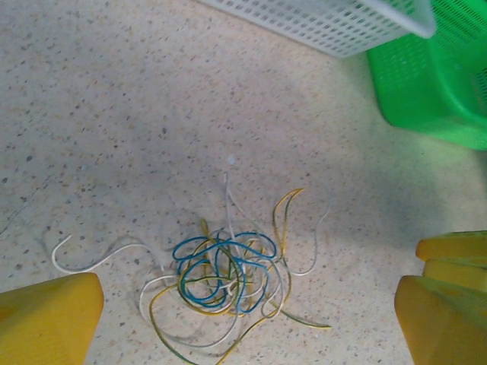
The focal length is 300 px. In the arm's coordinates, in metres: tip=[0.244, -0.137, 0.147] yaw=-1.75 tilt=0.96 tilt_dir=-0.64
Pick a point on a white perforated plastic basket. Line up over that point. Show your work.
White perforated plastic basket: pixel (342, 28)
Spot straight below the gripper: (142, 290)
Offset right in the image ≈ 0.163 m
Offset up in the image ≈ 0.268 m
Image right, in the arm's axes = (cos(yaw), sin(yaw)) = (cos(-1.75), sin(-1.75)) = (-0.178, -0.984)
Image up, in the arm's axes = (-sin(yaw), cos(yaw)) = (0.984, -0.178)
Move = offset right * image right + offset up * image up = 0.163 * (-0.178, -0.984) + 0.268 * (0.984, -0.178) = (0.235, -0.208) m
Target = tip + move = (0.244, -0.137) + (0.235, -0.208) = (0.479, -0.345) m
Length of the move = sqrt(0.235^2 + (-0.208)^2) = 0.314 m
Lined up to begin with (within 0.02 m)? 0.314 >= 0.02, so no
